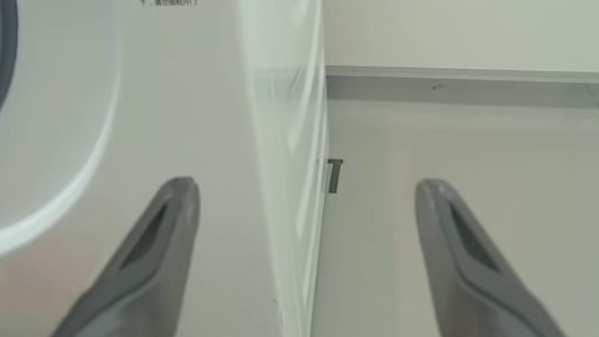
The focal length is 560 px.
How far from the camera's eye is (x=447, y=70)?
0.908 m

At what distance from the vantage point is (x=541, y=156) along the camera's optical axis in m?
0.829

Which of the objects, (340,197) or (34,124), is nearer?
(34,124)

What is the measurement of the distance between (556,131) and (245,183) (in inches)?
27.74

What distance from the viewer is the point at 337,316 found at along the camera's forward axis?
61.7cm

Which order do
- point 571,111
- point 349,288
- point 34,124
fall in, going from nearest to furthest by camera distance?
point 34,124, point 349,288, point 571,111

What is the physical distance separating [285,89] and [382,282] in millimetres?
351

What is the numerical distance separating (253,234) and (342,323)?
299 mm

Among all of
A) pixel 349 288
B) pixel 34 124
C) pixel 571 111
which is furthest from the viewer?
pixel 571 111

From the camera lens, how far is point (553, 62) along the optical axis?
868 mm

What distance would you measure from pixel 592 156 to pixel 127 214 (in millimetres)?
719

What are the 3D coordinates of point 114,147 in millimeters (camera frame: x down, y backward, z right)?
(-12, -310, -104)

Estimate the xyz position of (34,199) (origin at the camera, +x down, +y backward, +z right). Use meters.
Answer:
(0.020, -0.364, -0.175)

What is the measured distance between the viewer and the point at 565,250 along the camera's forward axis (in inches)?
26.92

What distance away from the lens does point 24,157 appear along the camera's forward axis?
1.133ft

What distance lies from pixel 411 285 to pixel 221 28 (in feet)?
1.529

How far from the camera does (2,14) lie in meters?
0.282

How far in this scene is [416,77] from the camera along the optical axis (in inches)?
39.60

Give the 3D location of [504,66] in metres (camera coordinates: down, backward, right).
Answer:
(-0.163, -0.886, 0.322)

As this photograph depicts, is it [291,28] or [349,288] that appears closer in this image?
[291,28]

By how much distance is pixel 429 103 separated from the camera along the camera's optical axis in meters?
0.950

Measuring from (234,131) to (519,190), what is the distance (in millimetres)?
583
